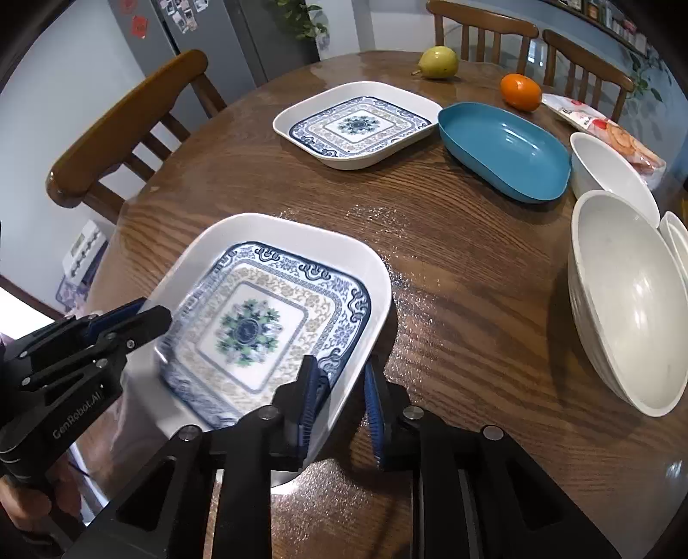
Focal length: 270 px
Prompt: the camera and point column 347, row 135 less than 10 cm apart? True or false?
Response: false

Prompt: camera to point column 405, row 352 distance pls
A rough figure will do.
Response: approximately 14 cm

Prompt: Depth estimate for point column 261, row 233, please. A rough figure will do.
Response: approximately 18 cm

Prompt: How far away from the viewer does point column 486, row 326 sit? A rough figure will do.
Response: approximately 14 cm

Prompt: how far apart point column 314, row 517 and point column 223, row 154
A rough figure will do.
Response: approximately 35 cm

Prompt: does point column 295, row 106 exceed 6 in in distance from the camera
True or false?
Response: true

